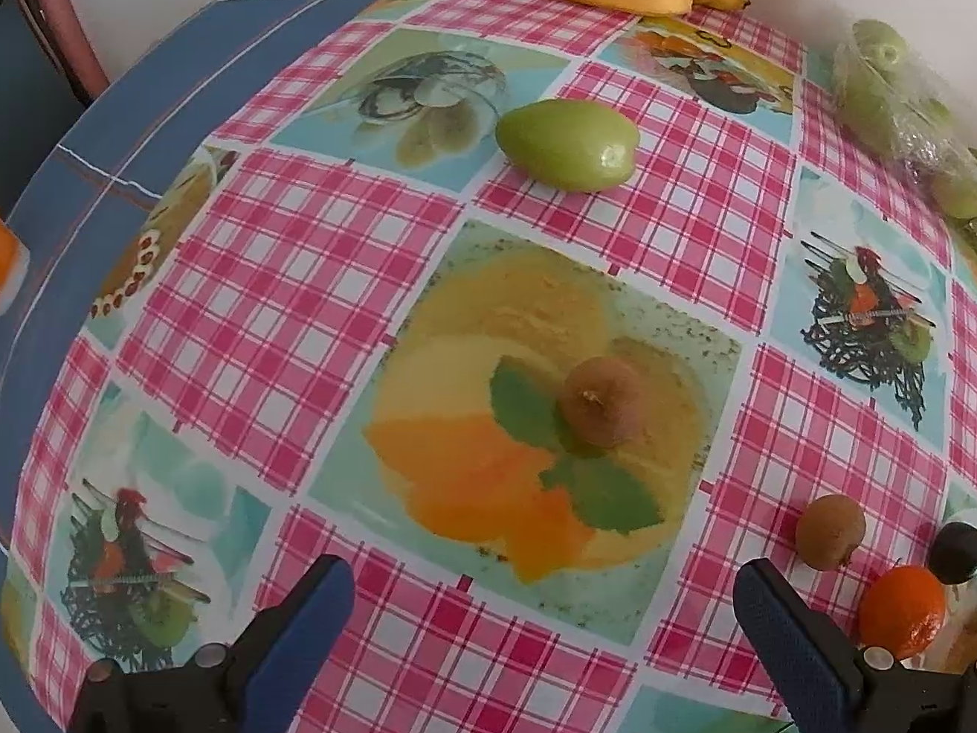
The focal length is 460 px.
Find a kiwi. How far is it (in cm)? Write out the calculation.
Location: (600, 402)
Edge pixels: (600, 356), (600, 447)
Span in the image = 447 - 356 = 91 px
Real span ~ 2.6 cm
Depth = focal length * real span / span in the image = 460 * 2.6 / 91 = 13.1 cm
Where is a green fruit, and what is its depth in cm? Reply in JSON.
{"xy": [571, 143], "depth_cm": 13.8}
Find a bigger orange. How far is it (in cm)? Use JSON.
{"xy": [902, 610], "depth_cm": 11.1}
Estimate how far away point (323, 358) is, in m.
0.143
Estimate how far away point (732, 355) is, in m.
0.155
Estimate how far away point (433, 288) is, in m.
0.152
